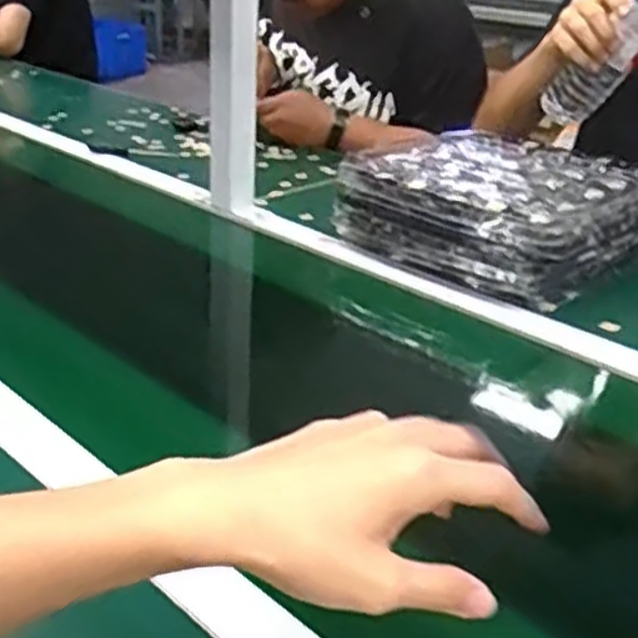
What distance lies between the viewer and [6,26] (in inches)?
82.47

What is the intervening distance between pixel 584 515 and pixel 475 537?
18.0 centimetres

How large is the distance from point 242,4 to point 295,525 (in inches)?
28.64

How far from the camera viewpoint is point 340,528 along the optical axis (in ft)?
1.262

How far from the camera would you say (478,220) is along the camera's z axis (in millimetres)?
882

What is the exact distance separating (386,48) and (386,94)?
2.86 inches

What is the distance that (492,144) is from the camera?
1.086 metres

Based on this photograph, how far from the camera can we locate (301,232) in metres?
1.044

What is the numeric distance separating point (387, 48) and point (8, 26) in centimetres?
114.7

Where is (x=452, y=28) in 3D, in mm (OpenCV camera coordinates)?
(210, -458, 1368)

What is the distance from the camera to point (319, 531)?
0.382 meters

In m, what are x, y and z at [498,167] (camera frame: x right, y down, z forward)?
(0.202, -0.171, 0.986)

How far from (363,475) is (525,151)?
0.741 m

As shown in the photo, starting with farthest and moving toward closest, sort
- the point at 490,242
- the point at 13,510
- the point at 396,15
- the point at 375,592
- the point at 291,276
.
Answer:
1. the point at 396,15
2. the point at 291,276
3. the point at 490,242
4. the point at 375,592
5. the point at 13,510

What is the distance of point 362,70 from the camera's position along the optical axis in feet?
4.645

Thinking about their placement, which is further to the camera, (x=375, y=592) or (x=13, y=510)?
(x=375, y=592)

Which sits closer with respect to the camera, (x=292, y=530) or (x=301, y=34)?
(x=292, y=530)

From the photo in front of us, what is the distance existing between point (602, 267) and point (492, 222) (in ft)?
0.480

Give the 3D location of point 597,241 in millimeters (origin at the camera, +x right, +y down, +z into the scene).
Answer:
(279, -78, 885)

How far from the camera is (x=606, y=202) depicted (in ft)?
2.981

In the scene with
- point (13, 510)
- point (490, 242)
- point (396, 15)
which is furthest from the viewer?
point (396, 15)

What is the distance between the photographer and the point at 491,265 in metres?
0.873

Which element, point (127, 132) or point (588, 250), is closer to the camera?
point (588, 250)
